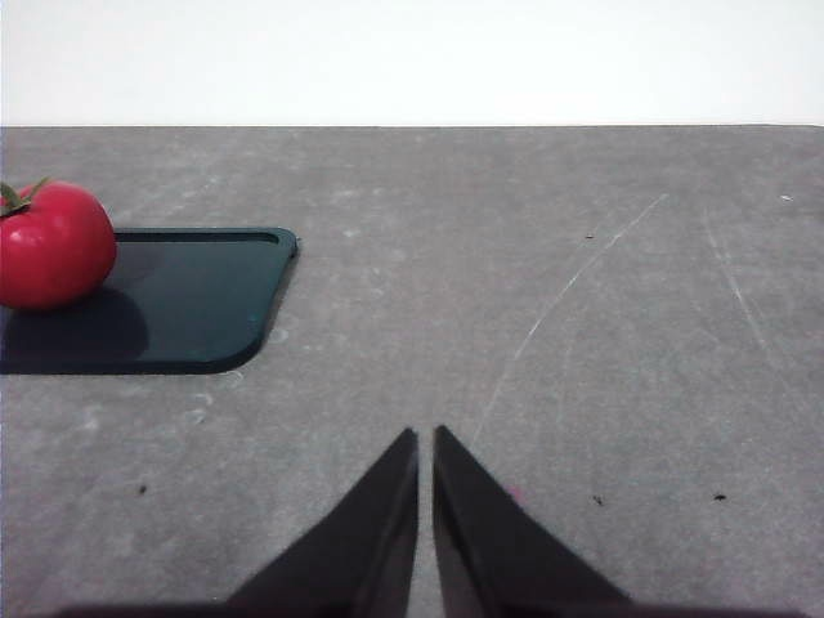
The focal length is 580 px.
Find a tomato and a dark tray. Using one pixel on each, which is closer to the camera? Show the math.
Tomato: at (58, 250), depth ≈ 32.9 cm
Dark tray: at (184, 301), depth ≈ 36.6 cm
Depths: 32.9 < 36.6
Closer: tomato
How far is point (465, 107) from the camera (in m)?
0.669
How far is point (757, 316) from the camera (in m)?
0.361
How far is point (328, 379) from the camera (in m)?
0.312
